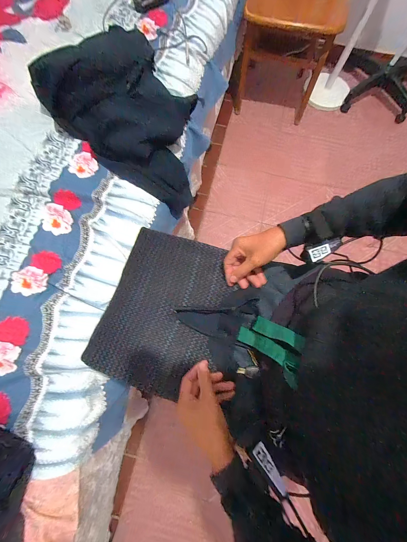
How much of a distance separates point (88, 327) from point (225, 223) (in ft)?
2.699

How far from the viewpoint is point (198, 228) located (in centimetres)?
111.3

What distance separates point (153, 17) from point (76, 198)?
68.8cm

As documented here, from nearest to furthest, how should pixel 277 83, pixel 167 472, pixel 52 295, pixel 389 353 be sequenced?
pixel 389 353 < pixel 52 295 < pixel 167 472 < pixel 277 83

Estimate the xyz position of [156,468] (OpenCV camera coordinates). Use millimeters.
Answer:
(-183, 762, 838)

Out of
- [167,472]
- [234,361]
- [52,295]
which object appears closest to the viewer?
[234,361]

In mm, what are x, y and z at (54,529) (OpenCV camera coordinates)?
(-301, 522, 438)

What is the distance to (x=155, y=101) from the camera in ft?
2.052

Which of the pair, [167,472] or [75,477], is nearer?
[75,477]

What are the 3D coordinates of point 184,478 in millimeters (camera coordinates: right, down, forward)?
(-72, 779, 817)

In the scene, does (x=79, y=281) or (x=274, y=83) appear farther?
(x=274, y=83)

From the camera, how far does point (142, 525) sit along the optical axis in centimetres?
79.5

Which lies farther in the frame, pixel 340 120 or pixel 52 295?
pixel 340 120

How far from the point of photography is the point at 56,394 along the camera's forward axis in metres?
0.478

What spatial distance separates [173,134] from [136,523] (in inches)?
53.91

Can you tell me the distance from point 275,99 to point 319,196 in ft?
2.455

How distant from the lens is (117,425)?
1.936 feet

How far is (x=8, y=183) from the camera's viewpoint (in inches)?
22.72

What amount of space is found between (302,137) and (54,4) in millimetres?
1230

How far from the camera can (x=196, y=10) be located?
2.546 feet

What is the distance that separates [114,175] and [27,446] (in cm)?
66.6

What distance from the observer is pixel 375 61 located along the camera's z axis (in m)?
1.225

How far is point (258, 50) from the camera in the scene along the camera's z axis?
3.511ft
